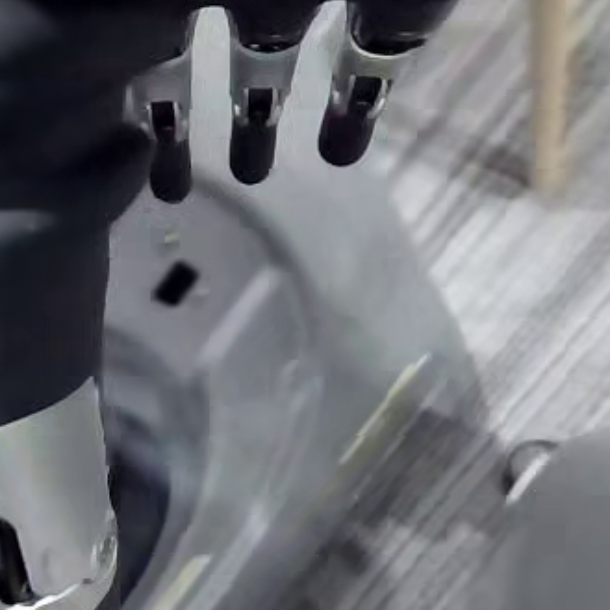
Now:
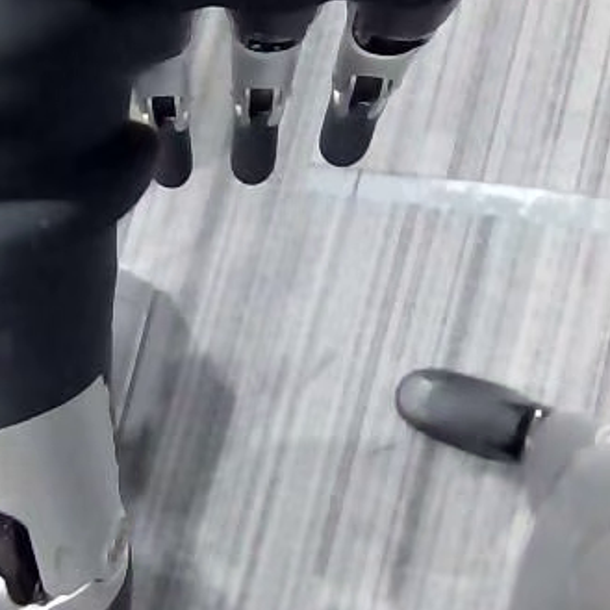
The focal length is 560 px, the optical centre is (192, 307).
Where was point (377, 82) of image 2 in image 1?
on the gripper
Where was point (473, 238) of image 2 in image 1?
out of view
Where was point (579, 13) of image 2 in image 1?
out of view
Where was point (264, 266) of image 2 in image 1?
out of view
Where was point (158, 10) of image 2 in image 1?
on the gripper
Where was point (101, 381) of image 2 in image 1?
on the gripper
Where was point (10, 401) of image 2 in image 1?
on the gripper
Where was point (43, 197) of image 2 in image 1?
on the gripper
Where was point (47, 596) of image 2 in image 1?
on the gripper
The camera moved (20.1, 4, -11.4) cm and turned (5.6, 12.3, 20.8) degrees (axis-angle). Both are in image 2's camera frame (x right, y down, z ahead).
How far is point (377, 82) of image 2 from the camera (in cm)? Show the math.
Same point in image 1: it moves with the camera, so can't triangulate
Estimated depth ≈ 13.2 cm
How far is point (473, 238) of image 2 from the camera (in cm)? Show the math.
Same point in image 1: out of view, so can't triangulate
Estimated depth ≈ 58.8 cm
